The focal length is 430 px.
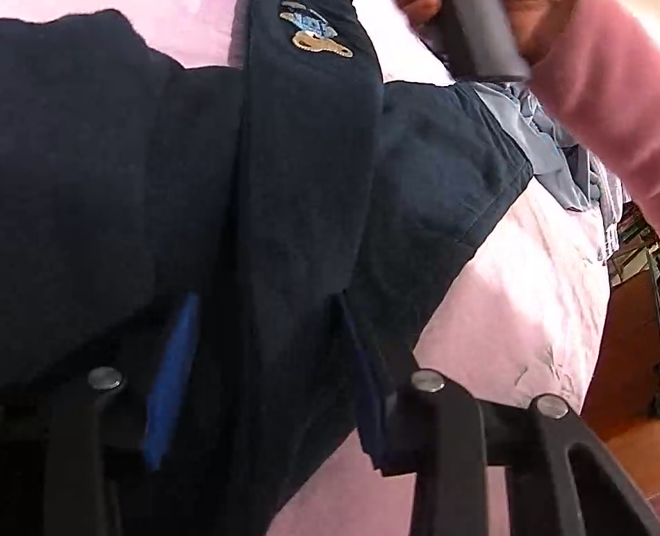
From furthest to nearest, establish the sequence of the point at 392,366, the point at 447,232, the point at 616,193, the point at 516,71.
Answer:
the point at 616,193 → the point at 447,232 → the point at 516,71 → the point at 392,366

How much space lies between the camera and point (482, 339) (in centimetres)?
21.1

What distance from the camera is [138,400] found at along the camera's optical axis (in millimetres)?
70

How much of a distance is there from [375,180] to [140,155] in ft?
0.393

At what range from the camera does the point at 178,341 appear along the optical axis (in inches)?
3.68

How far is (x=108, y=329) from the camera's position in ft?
0.338

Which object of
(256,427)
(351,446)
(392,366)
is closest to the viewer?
(392,366)

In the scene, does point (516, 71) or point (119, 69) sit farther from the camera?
point (516, 71)

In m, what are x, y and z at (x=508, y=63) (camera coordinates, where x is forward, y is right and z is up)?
(0.177, 0.090, 0.093)

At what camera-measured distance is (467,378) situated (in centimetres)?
18.9

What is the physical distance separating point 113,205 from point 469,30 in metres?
0.174

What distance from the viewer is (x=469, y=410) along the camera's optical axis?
2.90 inches

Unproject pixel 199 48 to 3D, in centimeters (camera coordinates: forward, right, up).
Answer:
(20.1, -6.9, 11.8)

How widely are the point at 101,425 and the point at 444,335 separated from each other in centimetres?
16.2

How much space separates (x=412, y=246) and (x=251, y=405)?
121mm

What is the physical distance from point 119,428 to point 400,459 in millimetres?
49

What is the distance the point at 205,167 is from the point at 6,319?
0.295ft

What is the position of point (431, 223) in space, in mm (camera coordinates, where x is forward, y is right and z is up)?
(227, 55, 22)

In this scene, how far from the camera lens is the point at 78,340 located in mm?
96

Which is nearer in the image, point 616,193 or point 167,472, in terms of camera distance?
point 167,472

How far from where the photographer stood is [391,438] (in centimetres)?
7.4

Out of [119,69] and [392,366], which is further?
[119,69]

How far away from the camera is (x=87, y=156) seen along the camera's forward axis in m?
0.116
